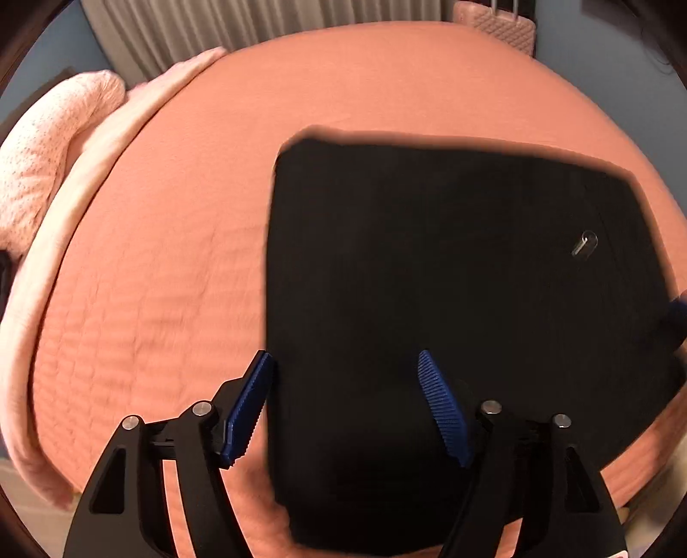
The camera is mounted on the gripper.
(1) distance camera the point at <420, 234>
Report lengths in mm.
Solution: ~167 mm
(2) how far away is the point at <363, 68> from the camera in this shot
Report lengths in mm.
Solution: ~339 mm
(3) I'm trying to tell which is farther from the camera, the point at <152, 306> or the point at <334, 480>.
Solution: the point at <152, 306>
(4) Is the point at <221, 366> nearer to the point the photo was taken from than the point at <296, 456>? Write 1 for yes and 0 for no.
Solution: 0
